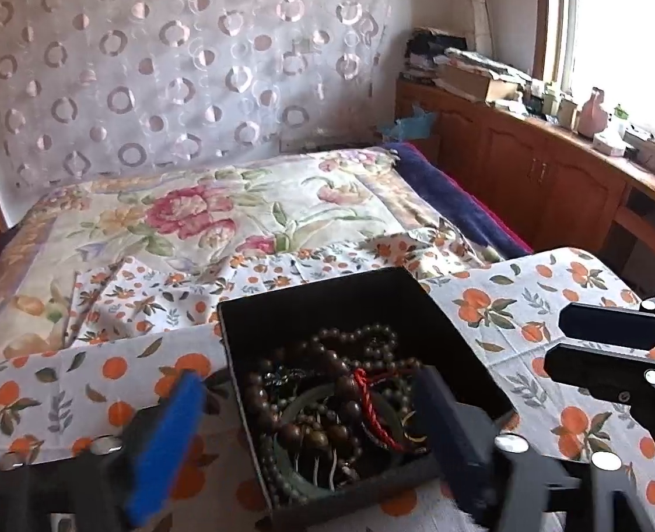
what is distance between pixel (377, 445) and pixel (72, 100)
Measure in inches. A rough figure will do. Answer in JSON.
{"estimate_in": 80}
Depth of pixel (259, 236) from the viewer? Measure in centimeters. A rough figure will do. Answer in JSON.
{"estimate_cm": 88}
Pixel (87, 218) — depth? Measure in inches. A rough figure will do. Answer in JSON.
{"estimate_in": 36}
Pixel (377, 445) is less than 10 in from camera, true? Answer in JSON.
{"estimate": true}
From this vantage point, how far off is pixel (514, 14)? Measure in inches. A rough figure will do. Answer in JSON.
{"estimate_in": 56}
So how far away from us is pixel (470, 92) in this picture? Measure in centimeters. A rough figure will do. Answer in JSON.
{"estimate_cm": 153}
